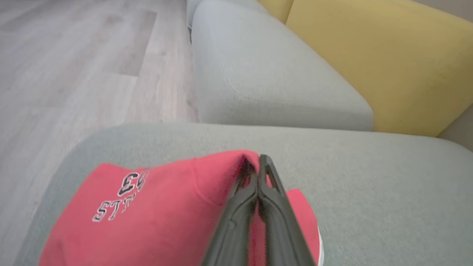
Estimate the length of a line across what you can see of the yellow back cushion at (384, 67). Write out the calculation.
True size ≈ 42.5 cm
Edge pixels: (371, 106), (409, 0)
Size in pixels = √((409 - 371)² + (106 - 0)²) = 113 px
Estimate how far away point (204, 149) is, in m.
0.34
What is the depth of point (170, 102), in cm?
98.3
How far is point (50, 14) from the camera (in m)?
1.29
